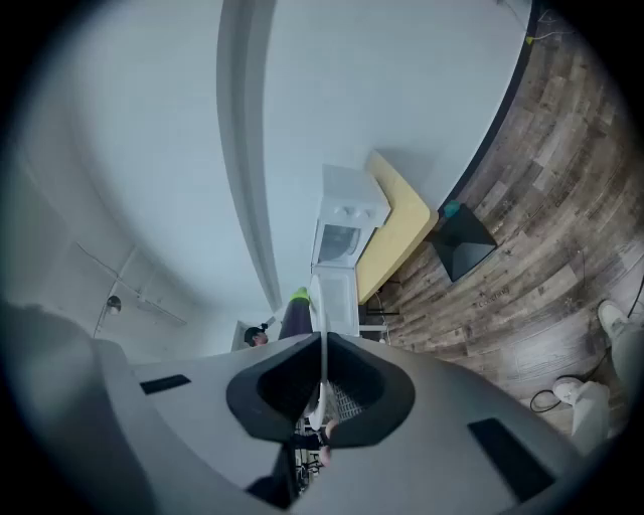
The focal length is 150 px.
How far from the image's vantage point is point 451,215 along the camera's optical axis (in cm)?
90.4

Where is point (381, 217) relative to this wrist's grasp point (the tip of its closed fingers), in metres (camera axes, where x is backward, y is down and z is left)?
(-0.419, -0.196, -0.217)

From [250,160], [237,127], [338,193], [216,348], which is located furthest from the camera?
[216,348]

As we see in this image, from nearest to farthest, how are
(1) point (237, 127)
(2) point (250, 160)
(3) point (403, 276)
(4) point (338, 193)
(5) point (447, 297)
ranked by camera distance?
1. (4) point (338, 193)
2. (1) point (237, 127)
3. (2) point (250, 160)
4. (5) point (447, 297)
5. (3) point (403, 276)

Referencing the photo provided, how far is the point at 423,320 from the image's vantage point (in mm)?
1128

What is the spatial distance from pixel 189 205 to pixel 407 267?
1950mm

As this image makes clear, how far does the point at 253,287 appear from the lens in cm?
168.3

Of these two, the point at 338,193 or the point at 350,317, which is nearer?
the point at 338,193

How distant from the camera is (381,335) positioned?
1.692 metres

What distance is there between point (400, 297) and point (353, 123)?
1567mm

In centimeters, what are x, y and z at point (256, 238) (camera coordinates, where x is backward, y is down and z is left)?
(-128.1, -16.0, 60.8)

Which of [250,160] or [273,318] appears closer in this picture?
[250,160]

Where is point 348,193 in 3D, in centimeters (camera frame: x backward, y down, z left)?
(-49.6, -21.8, -8.4)

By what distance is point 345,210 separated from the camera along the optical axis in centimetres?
49.1

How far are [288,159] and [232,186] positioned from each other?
0.360 m

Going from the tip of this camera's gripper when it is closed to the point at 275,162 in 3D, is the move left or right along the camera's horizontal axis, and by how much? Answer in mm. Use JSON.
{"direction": "left", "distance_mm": 284}

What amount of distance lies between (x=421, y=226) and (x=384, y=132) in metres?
0.652

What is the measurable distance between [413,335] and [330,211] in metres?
1.387

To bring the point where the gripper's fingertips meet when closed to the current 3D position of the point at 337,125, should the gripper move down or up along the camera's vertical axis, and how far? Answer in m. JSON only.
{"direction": "up", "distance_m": 0.733}

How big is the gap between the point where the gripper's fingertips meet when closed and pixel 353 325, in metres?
0.672

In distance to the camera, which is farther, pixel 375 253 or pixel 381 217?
pixel 375 253

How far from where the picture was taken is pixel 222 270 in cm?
140.8

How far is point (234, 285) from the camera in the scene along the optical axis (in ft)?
5.429

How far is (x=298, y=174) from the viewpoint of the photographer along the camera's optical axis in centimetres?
85.6

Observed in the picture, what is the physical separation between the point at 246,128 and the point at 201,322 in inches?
120.68

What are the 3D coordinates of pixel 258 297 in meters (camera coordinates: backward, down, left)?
(-1.906, 0.542, 0.887)

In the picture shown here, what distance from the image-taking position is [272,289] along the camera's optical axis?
2.043m
